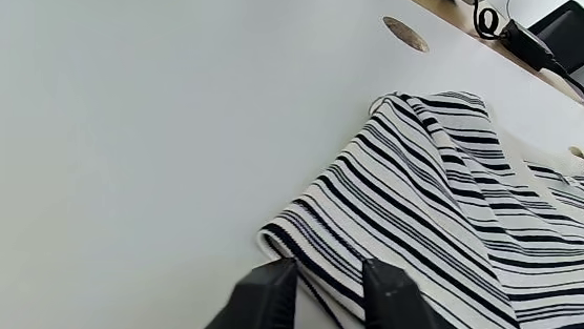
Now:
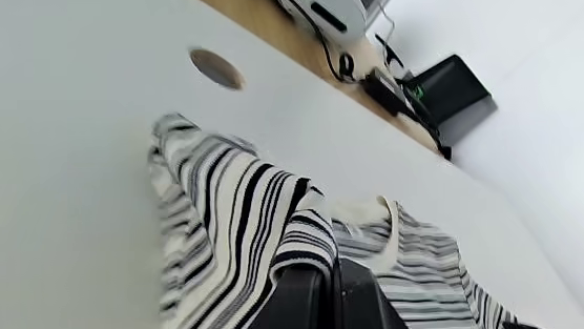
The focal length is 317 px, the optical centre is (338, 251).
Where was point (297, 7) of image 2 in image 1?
out of view
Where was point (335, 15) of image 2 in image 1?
out of view
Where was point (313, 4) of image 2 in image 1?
out of view
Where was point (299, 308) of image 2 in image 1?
on the gripper
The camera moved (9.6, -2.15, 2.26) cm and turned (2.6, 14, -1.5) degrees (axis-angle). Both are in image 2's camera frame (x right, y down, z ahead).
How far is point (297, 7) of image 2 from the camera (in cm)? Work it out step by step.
Same point in image 1: out of view, so can't triangulate
Depth ≈ 50.0 cm
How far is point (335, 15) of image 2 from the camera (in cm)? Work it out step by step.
Same point in image 1: out of view, so can't triangulate
Depth ≈ 51.3 cm
